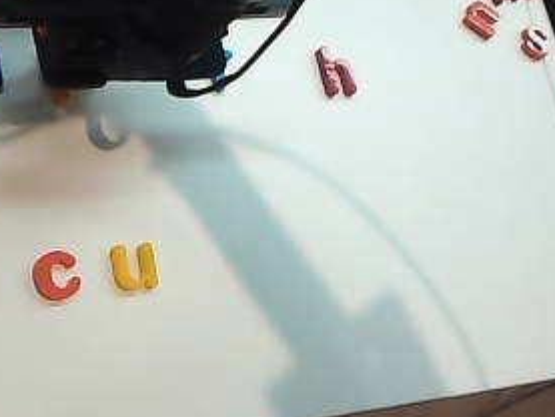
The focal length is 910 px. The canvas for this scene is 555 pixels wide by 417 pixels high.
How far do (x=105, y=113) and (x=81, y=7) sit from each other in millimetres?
111

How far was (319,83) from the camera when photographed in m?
0.558

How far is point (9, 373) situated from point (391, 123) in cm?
28.5

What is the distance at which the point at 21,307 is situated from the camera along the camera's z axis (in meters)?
0.426

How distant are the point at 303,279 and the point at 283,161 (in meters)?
0.069

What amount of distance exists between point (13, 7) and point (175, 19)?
0.220ft

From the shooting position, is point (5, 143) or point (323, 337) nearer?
point (5, 143)

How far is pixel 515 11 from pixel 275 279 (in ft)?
0.983

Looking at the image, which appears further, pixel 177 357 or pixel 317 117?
pixel 317 117

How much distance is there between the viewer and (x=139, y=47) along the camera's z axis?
398mm

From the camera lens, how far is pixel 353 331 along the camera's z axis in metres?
0.517

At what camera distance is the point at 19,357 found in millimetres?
419

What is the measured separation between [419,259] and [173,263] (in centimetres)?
16.1

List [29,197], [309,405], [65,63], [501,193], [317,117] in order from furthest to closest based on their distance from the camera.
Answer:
[501,193], [317,117], [309,405], [29,197], [65,63]

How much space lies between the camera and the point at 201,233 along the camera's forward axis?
486 mm

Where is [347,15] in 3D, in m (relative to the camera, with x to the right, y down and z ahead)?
(0.045, -0.125, 0.586)

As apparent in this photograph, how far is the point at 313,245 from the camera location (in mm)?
521

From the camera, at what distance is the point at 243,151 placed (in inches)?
20.31

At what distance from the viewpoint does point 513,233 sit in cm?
60.1

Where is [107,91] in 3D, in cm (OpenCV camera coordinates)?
(-9.2, -6.3, 48.2)

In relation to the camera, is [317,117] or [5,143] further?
[317,117]

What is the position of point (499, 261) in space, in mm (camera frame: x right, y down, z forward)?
(137, 32, 588)

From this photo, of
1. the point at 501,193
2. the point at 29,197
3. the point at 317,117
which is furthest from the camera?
the point at 501,193
